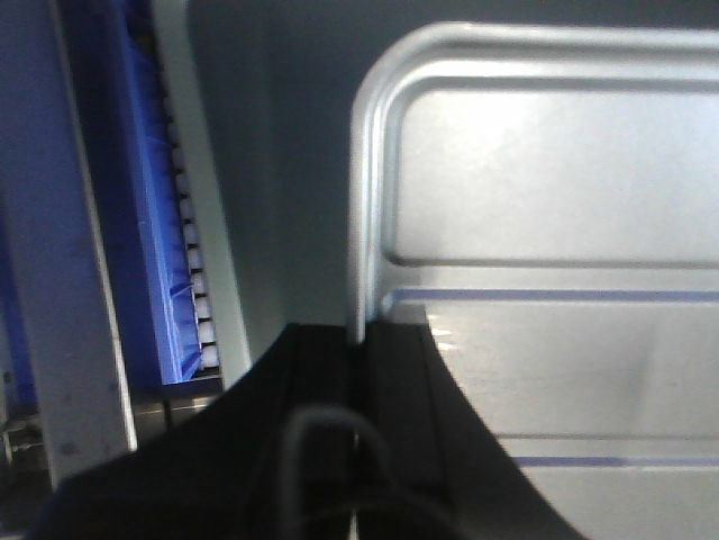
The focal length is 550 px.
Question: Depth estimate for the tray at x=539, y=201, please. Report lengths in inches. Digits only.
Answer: 4.9

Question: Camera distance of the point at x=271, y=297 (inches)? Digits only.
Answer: 9.2

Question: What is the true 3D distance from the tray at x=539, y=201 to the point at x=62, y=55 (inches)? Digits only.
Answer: 6.9

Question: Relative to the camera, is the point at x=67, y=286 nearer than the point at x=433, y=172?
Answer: nope

